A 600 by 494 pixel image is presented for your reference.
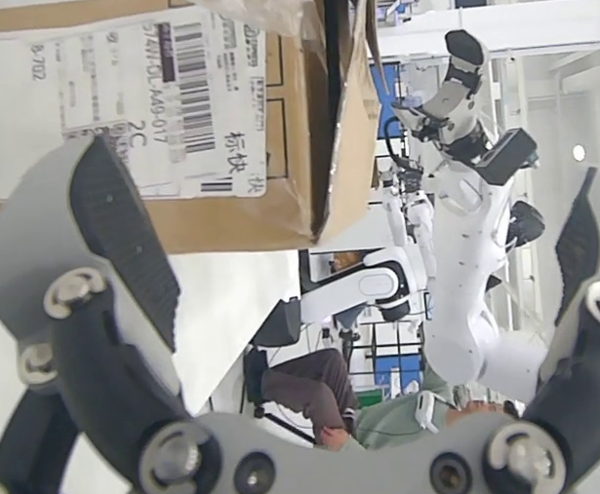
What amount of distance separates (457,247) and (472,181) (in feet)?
0.371

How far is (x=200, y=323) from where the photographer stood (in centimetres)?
49.3

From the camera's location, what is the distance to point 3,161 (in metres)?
0.214

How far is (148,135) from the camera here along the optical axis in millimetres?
200

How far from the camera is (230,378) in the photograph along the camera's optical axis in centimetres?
231.4

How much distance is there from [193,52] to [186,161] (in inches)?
1.85

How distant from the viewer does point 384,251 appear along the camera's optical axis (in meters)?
2.298

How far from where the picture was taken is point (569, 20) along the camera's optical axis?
6125mm

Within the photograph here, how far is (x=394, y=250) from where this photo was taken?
227.5cm

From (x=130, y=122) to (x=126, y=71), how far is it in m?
0.022

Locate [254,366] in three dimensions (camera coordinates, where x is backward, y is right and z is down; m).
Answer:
(-2.550, -0.223, 0.594)

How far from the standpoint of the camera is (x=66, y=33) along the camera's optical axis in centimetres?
20.1

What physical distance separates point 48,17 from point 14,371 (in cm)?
17.7

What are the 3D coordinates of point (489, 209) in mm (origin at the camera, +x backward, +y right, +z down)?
(-652, 272, -50)

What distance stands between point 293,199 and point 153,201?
0.197 feet

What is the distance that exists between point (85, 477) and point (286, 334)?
1845 millimetres

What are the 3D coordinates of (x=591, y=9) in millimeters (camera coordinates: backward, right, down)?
(-5994, 4371, -3499)

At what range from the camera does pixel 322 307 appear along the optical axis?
230.1 cm
